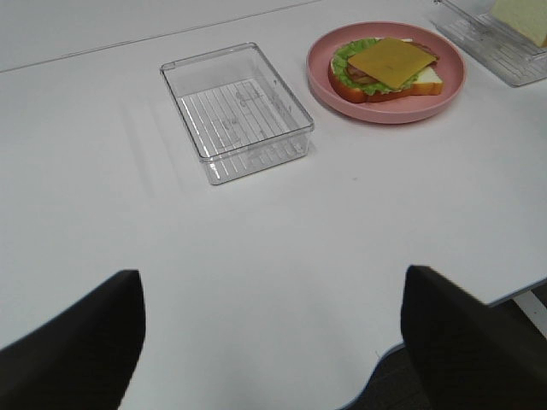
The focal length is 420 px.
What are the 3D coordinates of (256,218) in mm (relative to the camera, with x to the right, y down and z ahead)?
(-16, 33, 442)

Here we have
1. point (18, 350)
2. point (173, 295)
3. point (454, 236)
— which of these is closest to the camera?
point (18, 350)

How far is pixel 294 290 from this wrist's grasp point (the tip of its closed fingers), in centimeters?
27.4

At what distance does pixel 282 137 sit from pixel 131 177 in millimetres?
180

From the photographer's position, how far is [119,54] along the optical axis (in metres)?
0.654

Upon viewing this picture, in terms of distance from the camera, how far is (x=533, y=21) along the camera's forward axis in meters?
0.625

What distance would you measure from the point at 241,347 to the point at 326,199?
17.9cm

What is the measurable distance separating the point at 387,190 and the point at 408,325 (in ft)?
1.176

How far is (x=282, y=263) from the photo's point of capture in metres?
0.405

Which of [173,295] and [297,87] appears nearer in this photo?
[173,295]

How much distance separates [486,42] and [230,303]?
50.6 centimetres

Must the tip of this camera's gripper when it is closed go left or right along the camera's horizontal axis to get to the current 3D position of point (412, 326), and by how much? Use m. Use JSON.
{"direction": "right", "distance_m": 0.038}

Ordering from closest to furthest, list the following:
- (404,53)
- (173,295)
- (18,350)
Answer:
1. (18,350)
2. (173,295)
3. (404,53)

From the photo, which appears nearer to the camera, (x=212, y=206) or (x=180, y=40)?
(x=212, y=206)

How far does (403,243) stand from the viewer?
1.368 feet

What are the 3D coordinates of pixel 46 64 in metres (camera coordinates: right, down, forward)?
(-0.338, -0.183, 0.640)

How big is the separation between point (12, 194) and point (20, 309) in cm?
15.0

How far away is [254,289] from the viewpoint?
0.389 m

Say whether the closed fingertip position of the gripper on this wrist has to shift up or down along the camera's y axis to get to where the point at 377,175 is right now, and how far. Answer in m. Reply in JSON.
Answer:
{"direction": "up", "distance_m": 0.044}

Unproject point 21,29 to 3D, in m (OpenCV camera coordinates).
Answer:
(-0.417, -0.262, 0.710)

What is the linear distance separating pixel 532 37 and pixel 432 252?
0.432m

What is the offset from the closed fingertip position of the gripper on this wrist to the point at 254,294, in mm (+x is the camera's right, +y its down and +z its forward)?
(-16, 67, 265)

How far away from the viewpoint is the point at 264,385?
1.095 feet

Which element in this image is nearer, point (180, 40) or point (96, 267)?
point (96, 267)

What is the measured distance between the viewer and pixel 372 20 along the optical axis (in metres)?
0.701

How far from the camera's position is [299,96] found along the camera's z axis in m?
0.575

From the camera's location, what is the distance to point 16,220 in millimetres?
448
